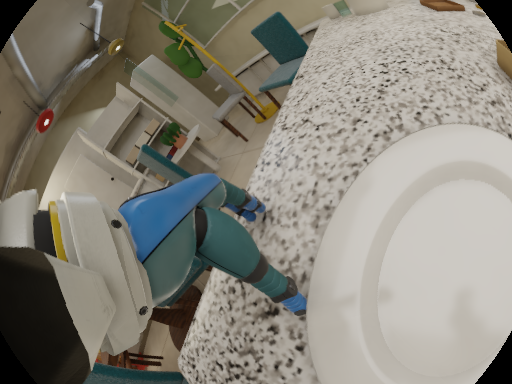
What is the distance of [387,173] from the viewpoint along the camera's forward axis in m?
0.120

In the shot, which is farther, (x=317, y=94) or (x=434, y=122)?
(x=317, y=94)

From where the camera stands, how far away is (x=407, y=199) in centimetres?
10.4

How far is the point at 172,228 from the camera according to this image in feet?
0.205

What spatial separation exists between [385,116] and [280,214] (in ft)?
0.593

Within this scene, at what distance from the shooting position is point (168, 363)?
42.80 inches

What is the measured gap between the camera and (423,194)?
97mm

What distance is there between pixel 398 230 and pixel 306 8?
273.9 cm

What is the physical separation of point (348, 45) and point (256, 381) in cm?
65.4

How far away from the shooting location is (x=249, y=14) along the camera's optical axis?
63.12 inches

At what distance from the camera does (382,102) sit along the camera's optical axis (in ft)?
0.554

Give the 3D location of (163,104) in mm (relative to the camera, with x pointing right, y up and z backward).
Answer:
(-1729, 1635, -2682)

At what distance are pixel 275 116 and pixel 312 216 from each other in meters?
2.086

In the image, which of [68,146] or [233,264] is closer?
[233,264]

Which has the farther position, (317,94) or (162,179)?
(162,179)

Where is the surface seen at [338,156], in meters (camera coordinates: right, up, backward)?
(0.096, 0.041, -0.186)

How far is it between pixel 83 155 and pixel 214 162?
8.050 ft

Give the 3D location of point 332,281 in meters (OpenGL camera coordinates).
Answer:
(0.058, -0.068, -0.112)

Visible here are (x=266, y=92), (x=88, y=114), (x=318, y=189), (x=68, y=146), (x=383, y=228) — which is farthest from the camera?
(x=88, y=114)

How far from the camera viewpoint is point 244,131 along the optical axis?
2.413 metres

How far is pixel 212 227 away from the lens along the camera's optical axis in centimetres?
8.2

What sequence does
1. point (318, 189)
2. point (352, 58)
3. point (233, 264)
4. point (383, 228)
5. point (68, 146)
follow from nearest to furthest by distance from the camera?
point (233, 264), point (383, 228), point (318, 189), point (352, 58), point (68, 146)

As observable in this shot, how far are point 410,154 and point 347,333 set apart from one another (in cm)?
15.2
